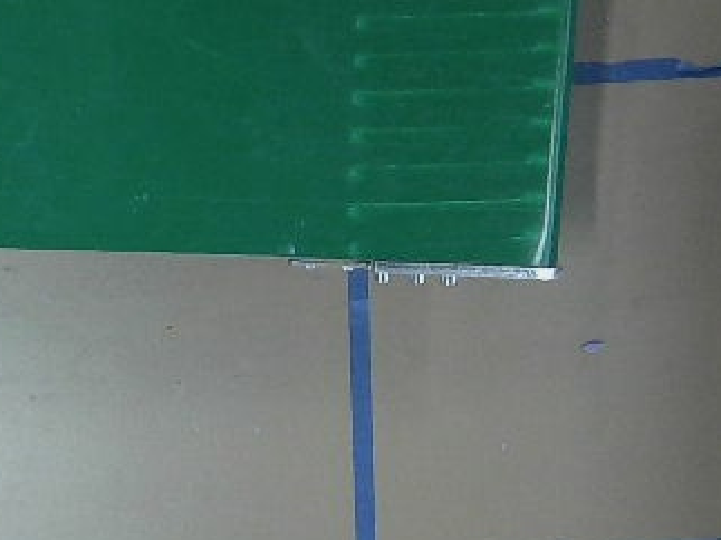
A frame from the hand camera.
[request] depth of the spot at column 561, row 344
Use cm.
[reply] 51.8 centimetres
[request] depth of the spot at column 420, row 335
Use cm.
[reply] 51.0 centimetres
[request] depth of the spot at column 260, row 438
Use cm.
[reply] 50.6 centimetres
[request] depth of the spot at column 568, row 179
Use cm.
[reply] 50.9 centimetres
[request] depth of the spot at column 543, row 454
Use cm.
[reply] 52.3 centimetres
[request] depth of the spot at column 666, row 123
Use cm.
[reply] 51.2 centimetres
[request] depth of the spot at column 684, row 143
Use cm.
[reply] 51.3 centimetres
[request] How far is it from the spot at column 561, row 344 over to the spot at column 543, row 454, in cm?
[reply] 5.6 centimetres
